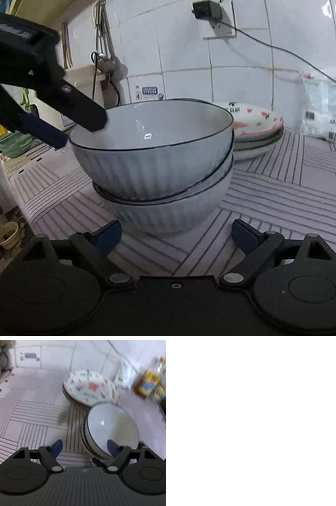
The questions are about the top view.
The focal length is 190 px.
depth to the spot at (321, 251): 2.4 in
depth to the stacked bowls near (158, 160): 3.5 in
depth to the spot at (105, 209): 7.9 in
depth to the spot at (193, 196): 4.3 in
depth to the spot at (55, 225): 7.3 in
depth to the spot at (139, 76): 21.9 in
